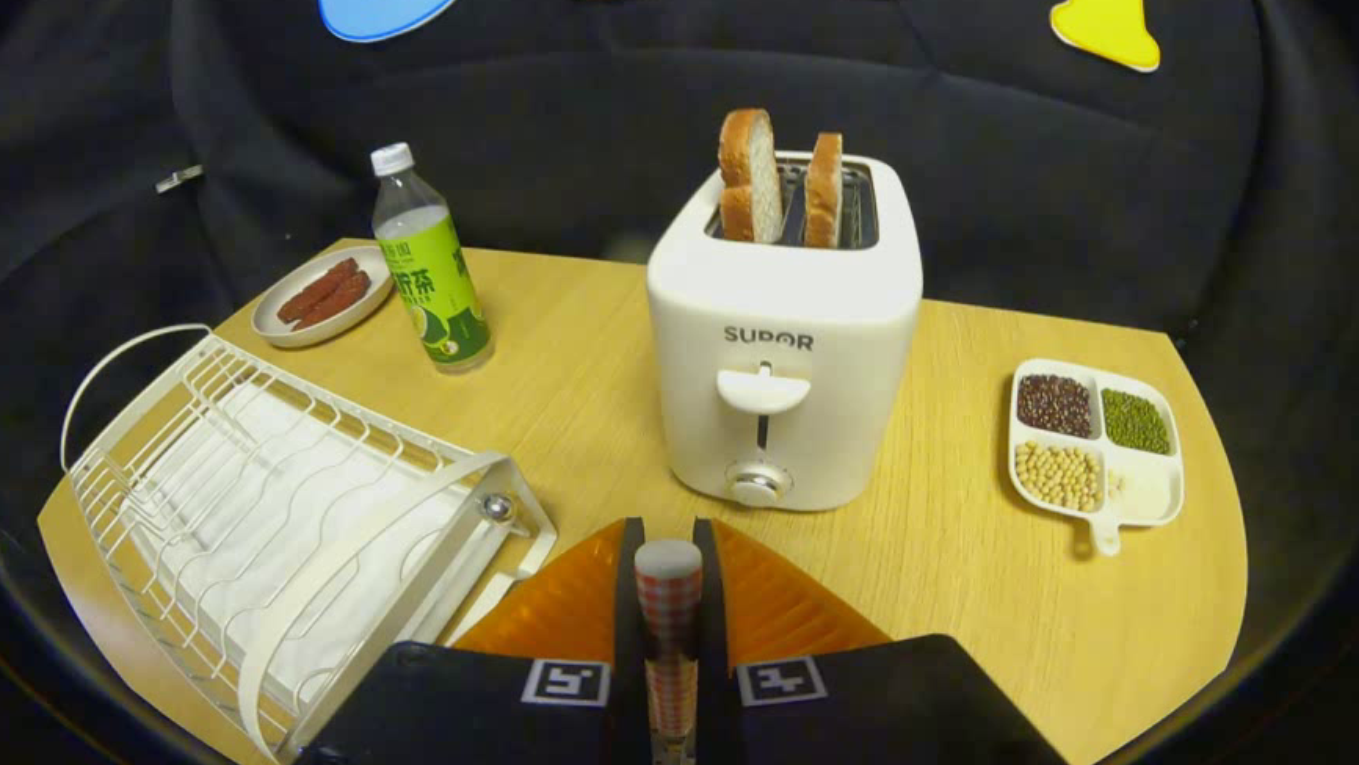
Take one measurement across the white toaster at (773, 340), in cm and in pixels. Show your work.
Real size ≈ 11.4 cm
Endpoints: (656, 354), (916, 325)
Size in pixels = √((916 − 656)² + (354 − 325)²) = 262 px
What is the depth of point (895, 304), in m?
0.19
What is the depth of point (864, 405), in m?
0.21
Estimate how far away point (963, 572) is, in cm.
22.1
